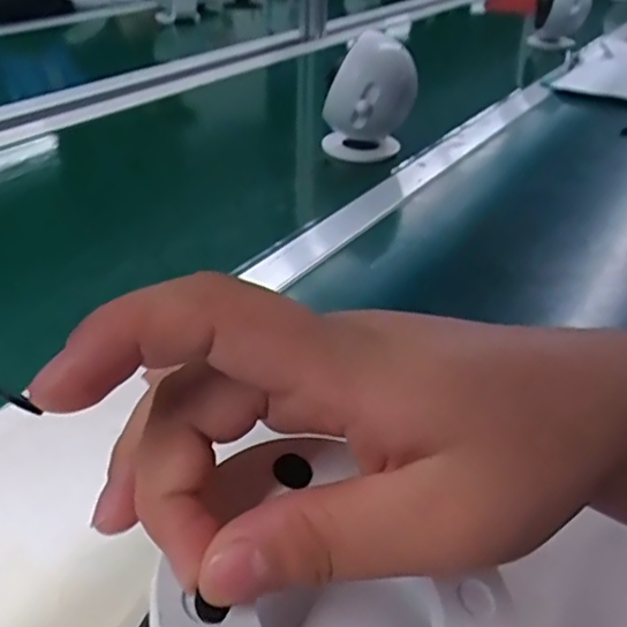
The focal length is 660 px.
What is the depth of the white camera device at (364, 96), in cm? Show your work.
Endpoints: (390, 35), (350, 162)
Real span ≈ 14.9 cm
Apparent span = sqrt((390 - 350)^2 + (162 - 35)^2) = 133 px
Depth = focal length * real span / apparent span = 660 * 14.9 / 133 = 73.9 cm
